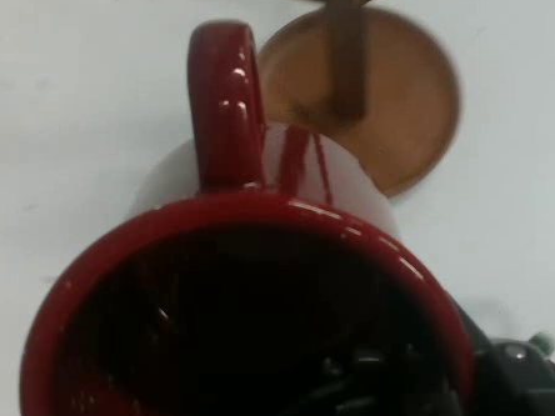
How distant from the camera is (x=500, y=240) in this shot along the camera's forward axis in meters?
0.489

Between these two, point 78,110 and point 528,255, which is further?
point 78,110

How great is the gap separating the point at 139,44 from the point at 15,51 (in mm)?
93

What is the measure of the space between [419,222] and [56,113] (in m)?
0.271

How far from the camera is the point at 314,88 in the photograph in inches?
20.67

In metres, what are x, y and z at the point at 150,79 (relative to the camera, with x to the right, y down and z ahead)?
(-0.093, -0.095, 0.556)

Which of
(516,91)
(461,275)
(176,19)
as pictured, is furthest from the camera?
(176,19)

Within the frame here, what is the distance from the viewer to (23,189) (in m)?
0.535

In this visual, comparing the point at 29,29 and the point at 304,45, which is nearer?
the point at 304,45

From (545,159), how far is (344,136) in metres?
0.135

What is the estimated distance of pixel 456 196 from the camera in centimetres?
50.1

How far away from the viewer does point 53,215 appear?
0.527m

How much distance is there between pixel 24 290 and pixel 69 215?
0.188ft

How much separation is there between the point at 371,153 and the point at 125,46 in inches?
8.07

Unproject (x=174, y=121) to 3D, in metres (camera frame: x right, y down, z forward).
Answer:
(-0.074, -0.062, 0.542)

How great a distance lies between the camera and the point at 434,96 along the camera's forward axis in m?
0.513

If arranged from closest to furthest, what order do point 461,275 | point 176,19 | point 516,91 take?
point 461,275
point 516,91
point 176,19

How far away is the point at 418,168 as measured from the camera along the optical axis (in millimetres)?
499

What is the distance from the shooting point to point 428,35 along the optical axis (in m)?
0.519

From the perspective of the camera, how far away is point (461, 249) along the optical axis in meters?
0.489

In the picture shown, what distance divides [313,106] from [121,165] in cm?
14.0

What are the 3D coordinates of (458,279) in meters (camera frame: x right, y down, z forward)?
(0.116, 0.046, 0.483)

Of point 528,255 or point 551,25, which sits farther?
point 551,25
